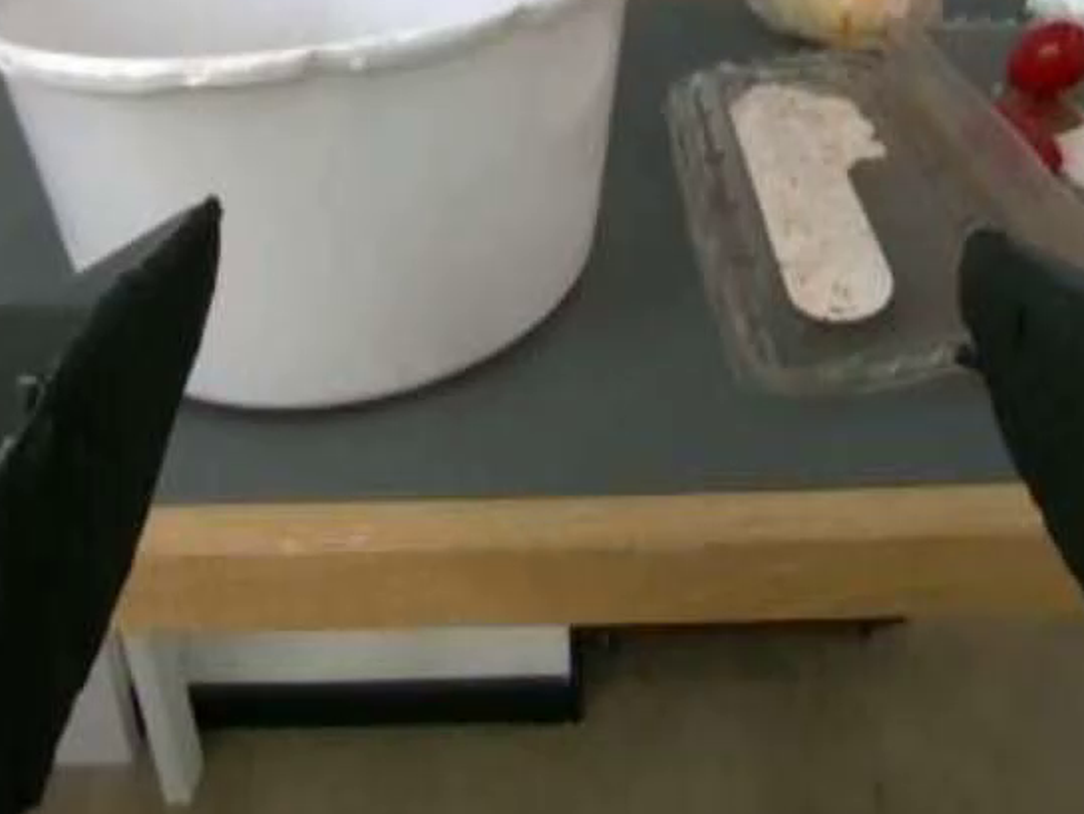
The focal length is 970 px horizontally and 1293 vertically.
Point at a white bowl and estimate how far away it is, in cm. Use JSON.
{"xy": [351, 50], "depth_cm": 23.9}
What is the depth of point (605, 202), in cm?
39.0
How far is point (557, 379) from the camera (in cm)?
30.5
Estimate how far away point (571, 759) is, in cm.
115.6
